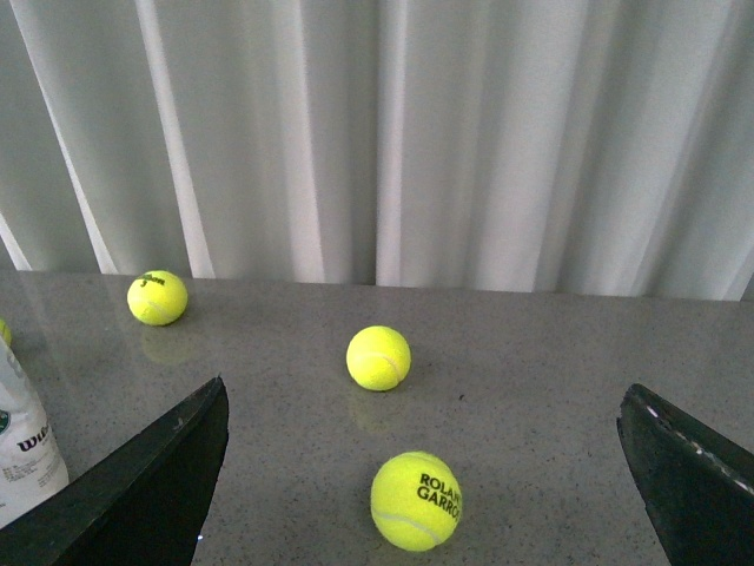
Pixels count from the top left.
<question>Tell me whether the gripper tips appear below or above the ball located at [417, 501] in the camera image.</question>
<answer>The gripper tips appear above the ball located at [417, 501] in the camera image.</answer>
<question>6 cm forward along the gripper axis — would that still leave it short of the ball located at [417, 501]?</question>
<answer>yes</answer>
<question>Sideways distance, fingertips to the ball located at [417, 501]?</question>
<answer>1.9 cm right, roughly.</answer>
